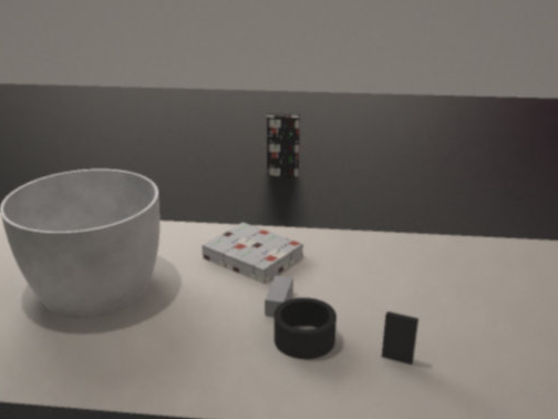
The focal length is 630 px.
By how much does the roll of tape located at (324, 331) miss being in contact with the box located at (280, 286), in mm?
17 mm
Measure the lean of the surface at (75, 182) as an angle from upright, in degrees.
1°
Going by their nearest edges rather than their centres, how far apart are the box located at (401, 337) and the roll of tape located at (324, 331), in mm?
74 mm
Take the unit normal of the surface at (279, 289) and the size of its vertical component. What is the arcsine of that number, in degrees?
90°
